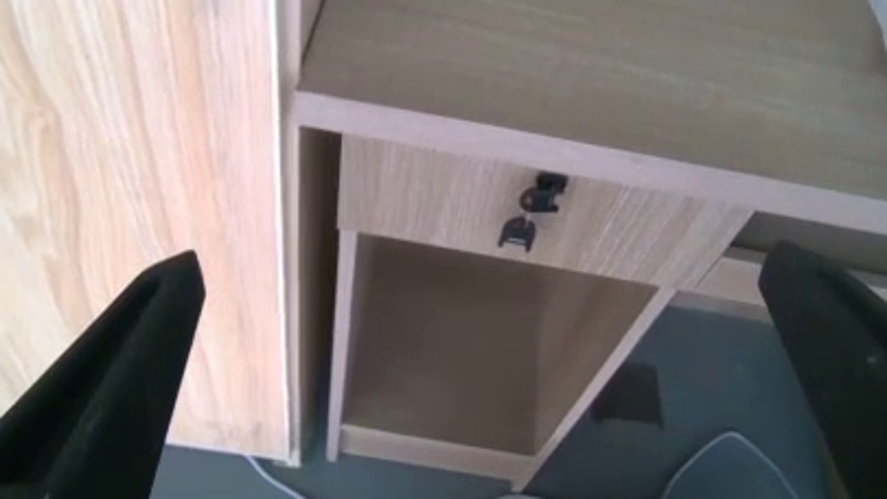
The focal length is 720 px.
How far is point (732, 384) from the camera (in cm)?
117.3
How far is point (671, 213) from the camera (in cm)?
51.0
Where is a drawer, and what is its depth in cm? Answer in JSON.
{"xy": [428, 198], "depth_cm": 52.5}
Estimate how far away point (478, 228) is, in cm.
54.3
